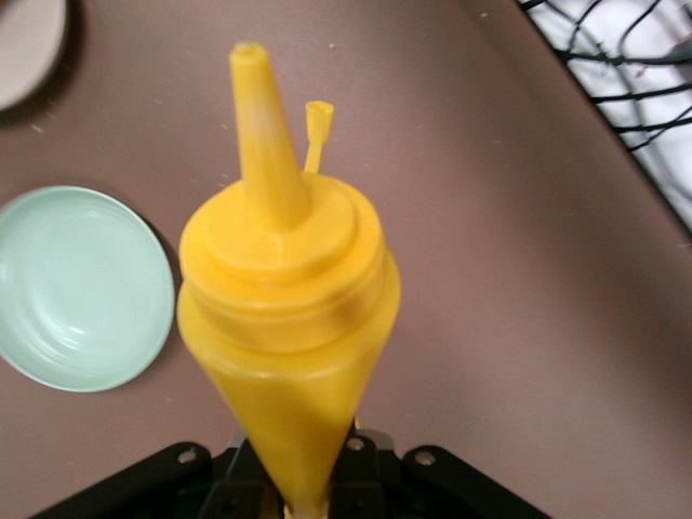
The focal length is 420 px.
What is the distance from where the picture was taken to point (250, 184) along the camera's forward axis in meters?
0.082

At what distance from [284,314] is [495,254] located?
351mm

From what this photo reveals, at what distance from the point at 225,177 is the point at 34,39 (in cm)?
22.4

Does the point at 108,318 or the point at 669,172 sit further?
the point at 108,318

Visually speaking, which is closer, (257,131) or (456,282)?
(257,131)

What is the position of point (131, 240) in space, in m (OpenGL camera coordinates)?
(-0.214, 0.020, -0.409)

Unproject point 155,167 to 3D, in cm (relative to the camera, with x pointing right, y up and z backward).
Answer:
(-18.9, 9.2, -40.7)

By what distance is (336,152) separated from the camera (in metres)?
0.396

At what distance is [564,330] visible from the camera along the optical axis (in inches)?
15.73

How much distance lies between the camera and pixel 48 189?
1.277 ft

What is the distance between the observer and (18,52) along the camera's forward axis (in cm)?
39.9

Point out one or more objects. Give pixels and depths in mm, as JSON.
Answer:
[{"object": "yellow bottle", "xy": [288, 325], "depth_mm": 82}]

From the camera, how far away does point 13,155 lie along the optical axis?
16.29 inches

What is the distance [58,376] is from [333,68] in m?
0.403

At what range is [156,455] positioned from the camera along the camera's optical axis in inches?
4.39

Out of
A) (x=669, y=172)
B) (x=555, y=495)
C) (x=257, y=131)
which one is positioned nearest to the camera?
(x=257, y=131)

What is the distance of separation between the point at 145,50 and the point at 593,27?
16.28 inches

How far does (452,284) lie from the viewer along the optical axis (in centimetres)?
40.1
